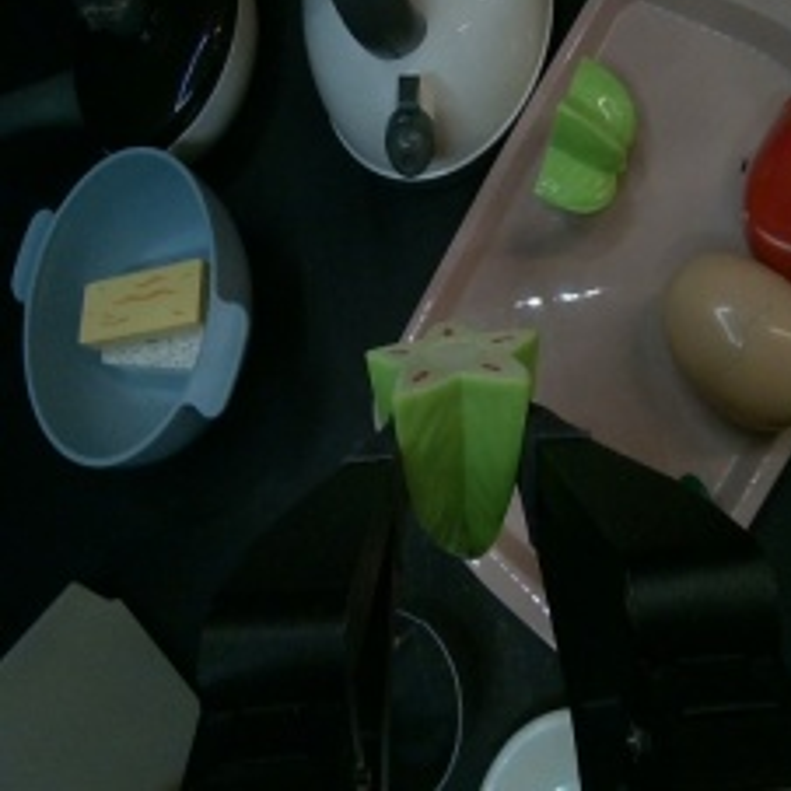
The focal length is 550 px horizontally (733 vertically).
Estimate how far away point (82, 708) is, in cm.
23.1
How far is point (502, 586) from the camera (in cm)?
23.8
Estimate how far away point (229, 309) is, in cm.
24.6
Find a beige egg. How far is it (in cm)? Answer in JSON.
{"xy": [754, 334], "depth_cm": 20.2}
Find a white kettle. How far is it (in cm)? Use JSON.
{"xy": [421, 1], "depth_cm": 23.1}
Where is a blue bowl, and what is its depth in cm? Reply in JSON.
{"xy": [43, 281], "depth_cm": 28.2}
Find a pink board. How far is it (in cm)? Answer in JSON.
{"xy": [701, 36], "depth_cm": 25.8}
